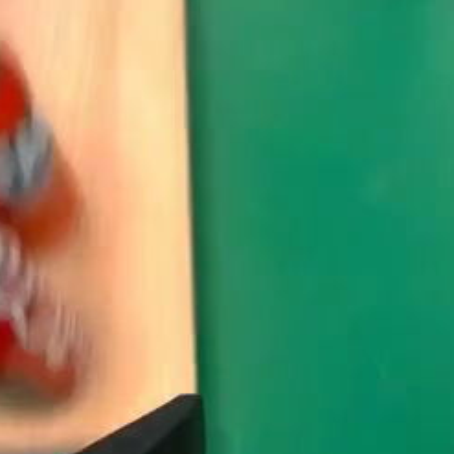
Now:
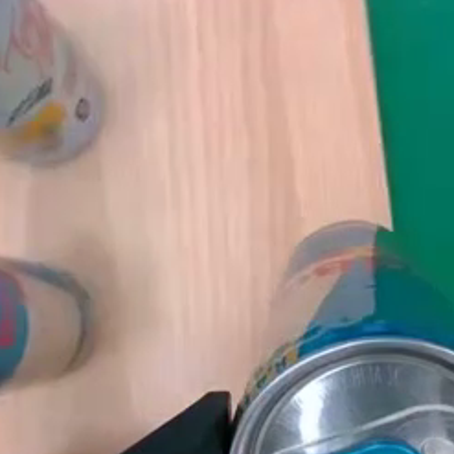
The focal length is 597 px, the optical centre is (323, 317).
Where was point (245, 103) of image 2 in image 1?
out of view
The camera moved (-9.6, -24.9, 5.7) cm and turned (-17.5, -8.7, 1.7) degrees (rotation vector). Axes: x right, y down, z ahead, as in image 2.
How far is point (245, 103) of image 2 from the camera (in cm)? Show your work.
Same point in image 1: out of view, so can't triangulate
Depth by eye ≈ 27.2 cm
